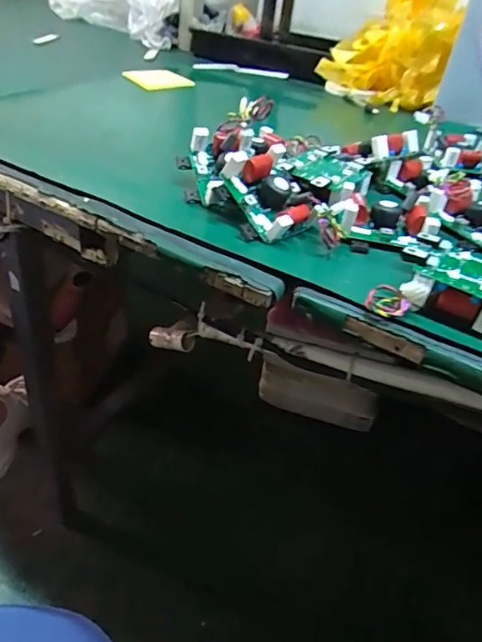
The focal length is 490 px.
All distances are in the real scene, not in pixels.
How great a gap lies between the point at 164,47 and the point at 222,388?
82.6 cm

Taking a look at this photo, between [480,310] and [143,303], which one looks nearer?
[480,310]

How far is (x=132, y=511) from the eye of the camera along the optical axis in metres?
0.993

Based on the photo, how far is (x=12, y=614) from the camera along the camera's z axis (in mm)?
350

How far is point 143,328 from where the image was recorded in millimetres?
1141

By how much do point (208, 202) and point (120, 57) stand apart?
0.985 metres

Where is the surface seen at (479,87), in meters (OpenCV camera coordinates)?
(0.423, -0.415, 0.873)

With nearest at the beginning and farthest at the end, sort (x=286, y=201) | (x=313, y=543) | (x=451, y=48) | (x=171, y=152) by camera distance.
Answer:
(x=286, y=201) < (x=451, y=48) < (x=313, y=543) < (x=171, y=152)

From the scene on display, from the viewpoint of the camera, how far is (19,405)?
0.811m

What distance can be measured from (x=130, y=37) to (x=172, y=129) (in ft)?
0.908

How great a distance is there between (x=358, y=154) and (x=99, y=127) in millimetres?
1089

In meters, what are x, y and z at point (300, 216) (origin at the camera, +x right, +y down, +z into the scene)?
(0.056, -0.099, 0.459)

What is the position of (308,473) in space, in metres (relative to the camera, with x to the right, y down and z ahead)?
(0.144, 0.330, 1.072)

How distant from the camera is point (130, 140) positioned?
1.382 metres

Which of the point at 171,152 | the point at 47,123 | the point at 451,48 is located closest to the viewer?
the point at 451,48

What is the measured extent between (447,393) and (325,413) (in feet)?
2.546

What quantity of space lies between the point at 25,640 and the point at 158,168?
1243mm

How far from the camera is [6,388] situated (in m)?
0.807

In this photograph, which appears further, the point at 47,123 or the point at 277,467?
the point at 47,123

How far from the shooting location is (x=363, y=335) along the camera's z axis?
0.382 m

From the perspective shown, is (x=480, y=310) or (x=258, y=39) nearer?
(x=480, y=310)

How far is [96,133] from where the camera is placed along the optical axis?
57.36 inches

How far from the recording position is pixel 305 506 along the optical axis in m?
1.054
